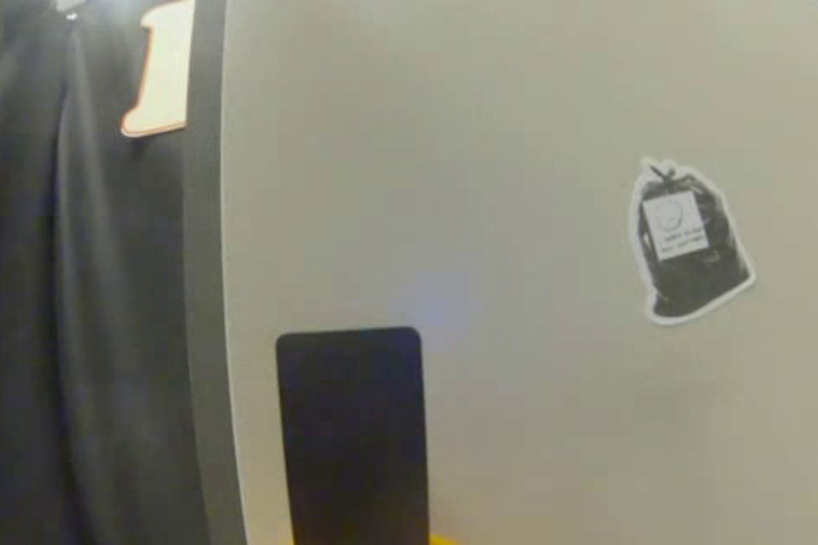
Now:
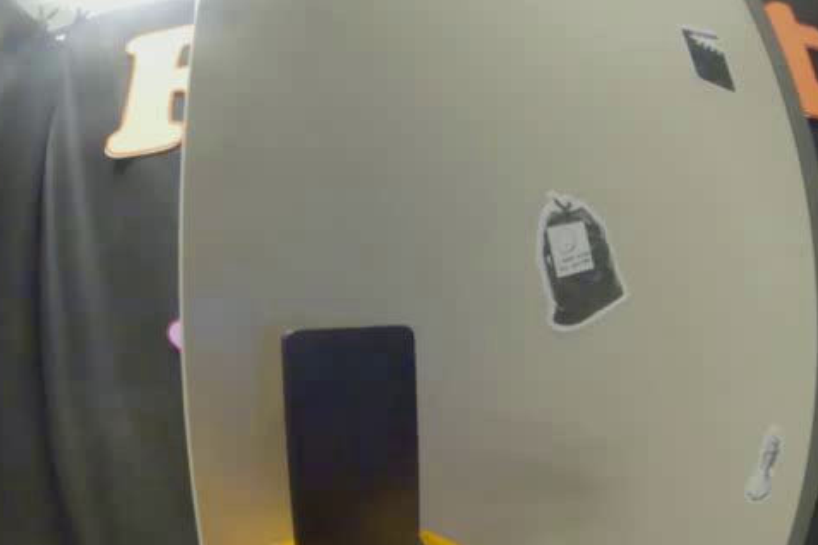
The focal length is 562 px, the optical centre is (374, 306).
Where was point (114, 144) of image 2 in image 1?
[130, 123]
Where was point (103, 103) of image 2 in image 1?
[119, 80]
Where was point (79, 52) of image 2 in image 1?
[92, 28]
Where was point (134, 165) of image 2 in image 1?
[152, 146]
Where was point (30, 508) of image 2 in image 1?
[46, 522]
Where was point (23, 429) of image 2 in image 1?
[38, 436]
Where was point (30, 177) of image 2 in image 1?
[40, 161]
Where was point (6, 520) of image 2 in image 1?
[19, 536]
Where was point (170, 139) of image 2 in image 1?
[191, 115]
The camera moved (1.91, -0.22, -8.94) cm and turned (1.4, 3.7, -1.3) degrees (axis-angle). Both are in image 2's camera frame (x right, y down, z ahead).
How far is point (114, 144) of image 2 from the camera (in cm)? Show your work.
In image 1: (130, 123)
Lens distortion: too large to triangulate
Depth ~ 85.9 cm
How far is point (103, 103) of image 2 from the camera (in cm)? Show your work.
In image 1: (119, 80)
Lens distortion: too large to triangulate
Depth ~ 88.2 cm
